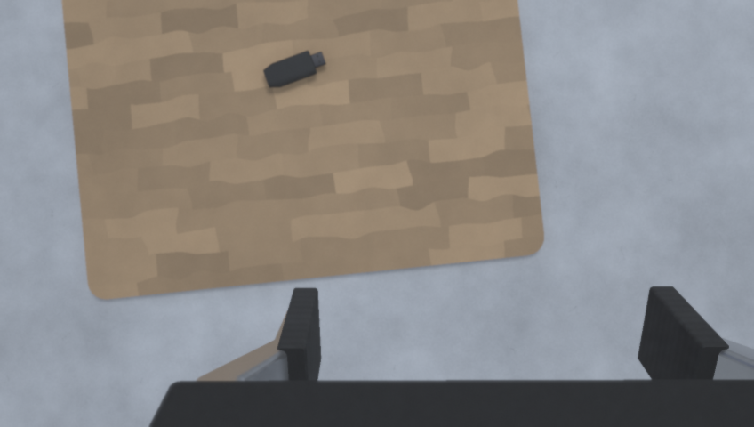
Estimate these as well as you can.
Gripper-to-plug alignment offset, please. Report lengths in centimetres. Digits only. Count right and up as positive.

-7.9, 4.0

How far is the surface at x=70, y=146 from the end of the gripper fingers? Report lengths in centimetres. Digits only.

30.0

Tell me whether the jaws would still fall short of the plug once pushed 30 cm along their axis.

Nope.

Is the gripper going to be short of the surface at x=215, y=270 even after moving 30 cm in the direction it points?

Nope.

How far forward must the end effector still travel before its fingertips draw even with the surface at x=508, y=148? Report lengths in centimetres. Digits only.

20.2

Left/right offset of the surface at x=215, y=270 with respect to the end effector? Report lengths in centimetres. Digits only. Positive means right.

-12.6

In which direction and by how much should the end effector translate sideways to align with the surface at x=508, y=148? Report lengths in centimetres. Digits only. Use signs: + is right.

4.7

